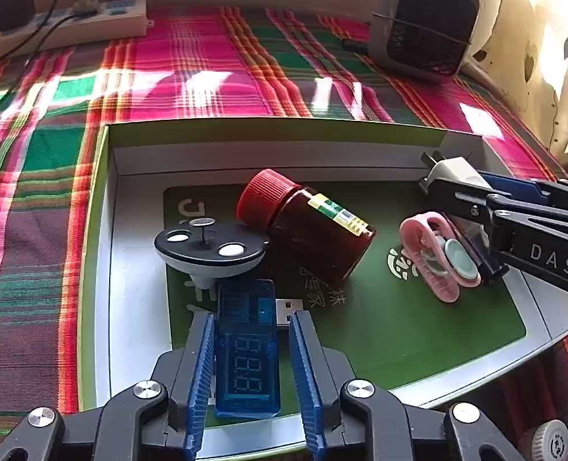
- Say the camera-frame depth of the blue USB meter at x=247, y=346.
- Approximately 11.8 centimeters
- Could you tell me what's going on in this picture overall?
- A shallow open box holds a few small items, including a dark bottle with a red cap, a blue device with a digit display, a round black and white object and a pink clip-like item. Dark gripper fingers with blue inner faces reach in from the bottom, and another gripper arm is visible on the right. The box sits on a colourful plaid cloth in bright light.
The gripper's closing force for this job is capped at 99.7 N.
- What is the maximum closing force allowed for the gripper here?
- The closing force is capped at 99.7 N.
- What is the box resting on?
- It is resting on a brightly coloured plaid cloth.
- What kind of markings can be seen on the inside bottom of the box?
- It has pale printed lettering, including some Chinese characters.
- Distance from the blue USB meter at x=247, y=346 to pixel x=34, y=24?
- Approximately 39.0 centimeters
